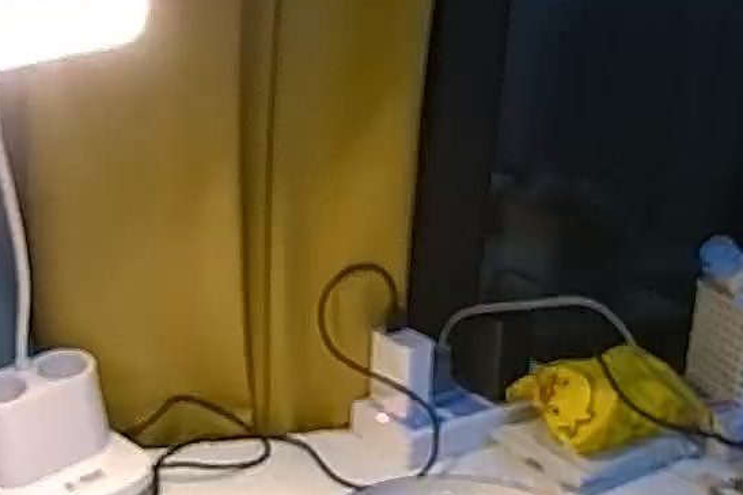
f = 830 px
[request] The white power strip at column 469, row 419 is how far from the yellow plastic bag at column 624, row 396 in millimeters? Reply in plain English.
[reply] ~117 mm
